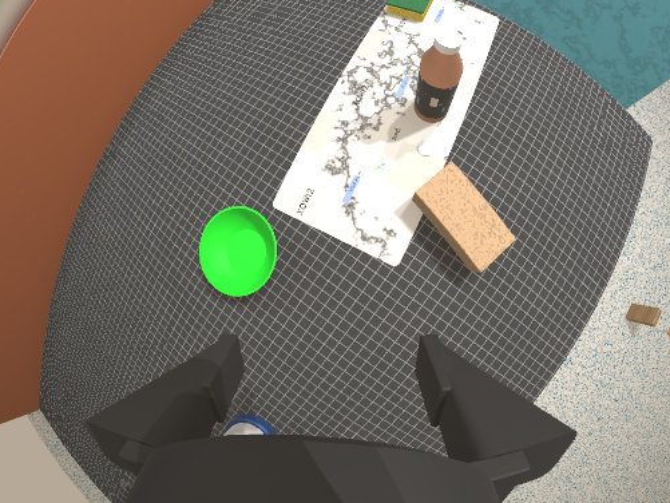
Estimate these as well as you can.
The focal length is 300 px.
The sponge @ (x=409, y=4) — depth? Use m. The camera sees the sponge @ (x=409, y=4) at a depth of 0.38m.
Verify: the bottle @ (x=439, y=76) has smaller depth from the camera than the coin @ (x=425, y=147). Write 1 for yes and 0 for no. 1
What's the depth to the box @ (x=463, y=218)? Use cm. From where the picture was taken, the box @ (x=463, y=218) is about 34cm away.
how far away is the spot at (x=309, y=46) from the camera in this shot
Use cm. In this image, the depth of the spot at (x=309, y=46) is roughly 44cm.
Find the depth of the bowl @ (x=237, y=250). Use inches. Looking through the camera, the bowl @ (x=237, y=250) is about 17in away.
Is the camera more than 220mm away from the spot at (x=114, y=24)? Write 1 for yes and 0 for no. 1
